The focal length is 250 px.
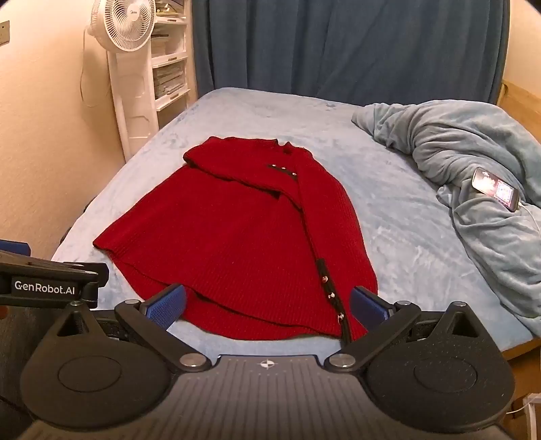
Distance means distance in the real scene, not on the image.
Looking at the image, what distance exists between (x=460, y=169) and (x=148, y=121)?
1.374m

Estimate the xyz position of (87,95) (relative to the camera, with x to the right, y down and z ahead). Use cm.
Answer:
(-84.7, -61.8, 82.7)

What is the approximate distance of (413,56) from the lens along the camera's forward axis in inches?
42.59

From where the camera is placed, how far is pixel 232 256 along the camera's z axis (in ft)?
1.415

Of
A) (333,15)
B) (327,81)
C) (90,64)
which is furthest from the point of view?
(327,81)

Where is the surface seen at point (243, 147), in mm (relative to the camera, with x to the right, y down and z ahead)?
(-78, -241, 725)

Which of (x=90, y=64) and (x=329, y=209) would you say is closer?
(x=329, y=209)

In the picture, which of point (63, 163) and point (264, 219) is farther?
point (63, 163)

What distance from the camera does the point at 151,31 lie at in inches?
29.43

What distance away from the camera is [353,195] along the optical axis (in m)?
0.663

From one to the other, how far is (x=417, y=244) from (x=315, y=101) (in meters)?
1.131

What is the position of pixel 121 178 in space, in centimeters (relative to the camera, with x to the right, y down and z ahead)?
(-43.4, -14.5, 64.1)

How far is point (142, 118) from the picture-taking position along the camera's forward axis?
1.109m

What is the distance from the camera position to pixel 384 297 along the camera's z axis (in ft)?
1.400

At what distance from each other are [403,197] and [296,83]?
3.637 feet

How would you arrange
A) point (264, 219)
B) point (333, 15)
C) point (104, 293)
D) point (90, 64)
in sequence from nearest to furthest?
point (104, 293) < point (264, 219) < point (90, 64) < point (333, 15)

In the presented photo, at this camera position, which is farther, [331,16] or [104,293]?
[331,16]

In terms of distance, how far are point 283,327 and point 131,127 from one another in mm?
1296

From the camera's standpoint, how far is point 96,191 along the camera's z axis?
1.070 meters

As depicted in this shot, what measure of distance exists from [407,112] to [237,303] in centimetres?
90.3

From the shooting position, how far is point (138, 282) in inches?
14.66

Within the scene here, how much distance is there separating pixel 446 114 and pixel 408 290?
0.636m

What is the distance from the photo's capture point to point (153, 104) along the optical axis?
3.510 feet
